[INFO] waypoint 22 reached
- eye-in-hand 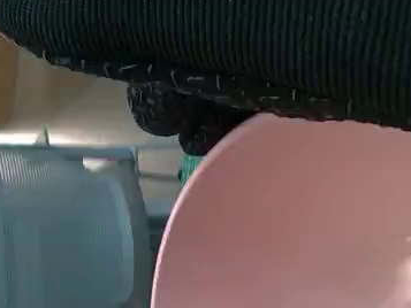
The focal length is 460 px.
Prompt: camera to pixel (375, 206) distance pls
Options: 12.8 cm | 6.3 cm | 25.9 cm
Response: 12.8 cm

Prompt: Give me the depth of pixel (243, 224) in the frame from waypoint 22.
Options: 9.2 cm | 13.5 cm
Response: 13.5 cm

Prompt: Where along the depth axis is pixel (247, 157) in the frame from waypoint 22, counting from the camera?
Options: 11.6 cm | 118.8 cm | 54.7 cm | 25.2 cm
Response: 11.6 cm

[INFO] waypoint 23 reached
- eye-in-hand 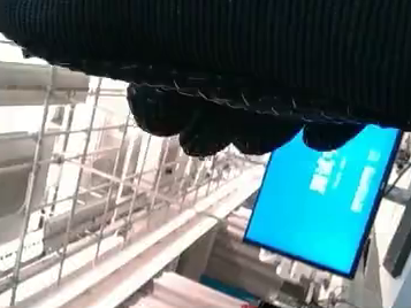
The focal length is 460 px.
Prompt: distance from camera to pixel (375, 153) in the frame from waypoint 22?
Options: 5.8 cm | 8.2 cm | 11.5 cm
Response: 11.5 cm

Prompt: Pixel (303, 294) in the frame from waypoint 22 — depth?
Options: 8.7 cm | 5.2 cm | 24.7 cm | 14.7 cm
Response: 14.7 cm

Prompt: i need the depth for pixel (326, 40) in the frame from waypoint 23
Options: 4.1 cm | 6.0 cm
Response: 6.0 cm

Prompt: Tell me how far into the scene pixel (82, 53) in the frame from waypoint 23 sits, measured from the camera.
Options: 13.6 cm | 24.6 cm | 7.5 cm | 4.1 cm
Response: 7.5 cm

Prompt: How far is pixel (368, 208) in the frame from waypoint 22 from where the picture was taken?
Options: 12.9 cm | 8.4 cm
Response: 12.9 cm

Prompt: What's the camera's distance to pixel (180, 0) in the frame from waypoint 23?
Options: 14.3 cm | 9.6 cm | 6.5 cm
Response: 6.5 cm

